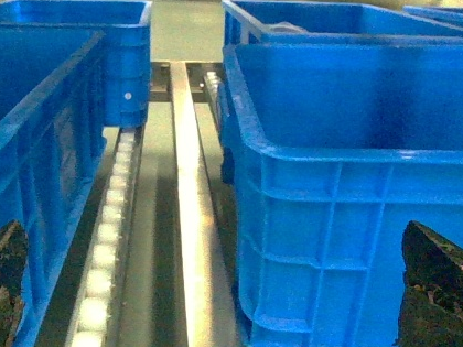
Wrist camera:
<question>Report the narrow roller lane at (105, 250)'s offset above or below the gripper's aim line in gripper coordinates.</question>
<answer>Down by 9.8 inches.</answer>
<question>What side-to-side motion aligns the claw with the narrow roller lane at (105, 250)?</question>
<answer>Left by 3.1 inches.</answer>
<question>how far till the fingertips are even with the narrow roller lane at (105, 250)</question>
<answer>9.8 inches.</answer>
